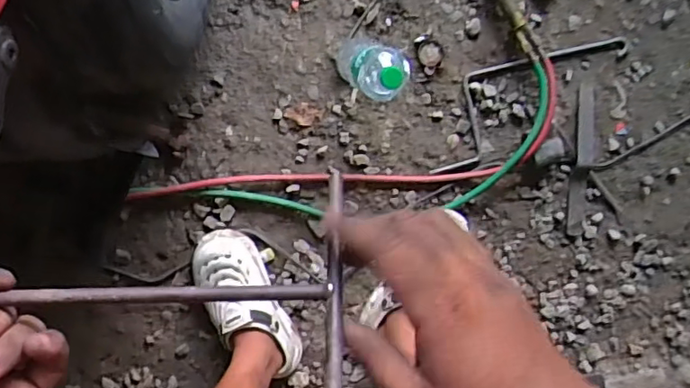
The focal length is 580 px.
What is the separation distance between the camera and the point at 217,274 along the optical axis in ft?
3.324

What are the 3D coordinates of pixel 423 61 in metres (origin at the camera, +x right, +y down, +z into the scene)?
(0.137, -0.232, 1.027)

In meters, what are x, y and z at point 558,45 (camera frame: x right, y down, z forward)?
(0.369, -0.257, 1.020)

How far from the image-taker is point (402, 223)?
0.328 meters

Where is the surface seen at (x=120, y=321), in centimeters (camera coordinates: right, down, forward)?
(-42.2, 24.0, 108.9)

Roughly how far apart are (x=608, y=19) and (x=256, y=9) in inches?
24.07

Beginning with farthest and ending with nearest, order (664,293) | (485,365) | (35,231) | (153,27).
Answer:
(664,293)
(35,231)
(153,27)
(485,365)

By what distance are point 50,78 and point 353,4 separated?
1.972 feet

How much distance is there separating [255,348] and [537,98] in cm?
64.8

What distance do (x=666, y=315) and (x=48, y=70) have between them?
1.136 m

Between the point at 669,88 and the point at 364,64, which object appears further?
the point at 669,88

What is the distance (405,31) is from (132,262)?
2.125ft

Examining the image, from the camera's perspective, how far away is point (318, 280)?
1086mm

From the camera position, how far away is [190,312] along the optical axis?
3.618 feet

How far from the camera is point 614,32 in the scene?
3.343 feet

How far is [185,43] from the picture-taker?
28.60 inches

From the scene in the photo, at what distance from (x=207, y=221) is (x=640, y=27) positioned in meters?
0.833

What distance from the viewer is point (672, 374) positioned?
1178mm

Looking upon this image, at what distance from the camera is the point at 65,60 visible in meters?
0.535

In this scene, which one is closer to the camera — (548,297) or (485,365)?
(485,365)

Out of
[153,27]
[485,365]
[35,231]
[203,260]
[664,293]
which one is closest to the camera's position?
[485,365]

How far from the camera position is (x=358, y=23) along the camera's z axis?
1.014 m

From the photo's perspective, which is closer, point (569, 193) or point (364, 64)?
point (364, 64)
